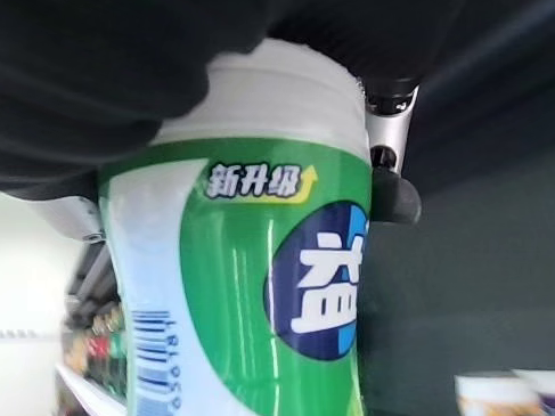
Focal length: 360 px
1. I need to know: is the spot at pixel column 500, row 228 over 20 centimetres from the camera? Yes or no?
Yes
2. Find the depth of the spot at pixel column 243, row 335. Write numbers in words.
Six centimetres
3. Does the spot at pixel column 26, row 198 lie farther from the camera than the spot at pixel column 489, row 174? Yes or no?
No
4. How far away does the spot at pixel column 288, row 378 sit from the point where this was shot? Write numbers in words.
Seven centimetres
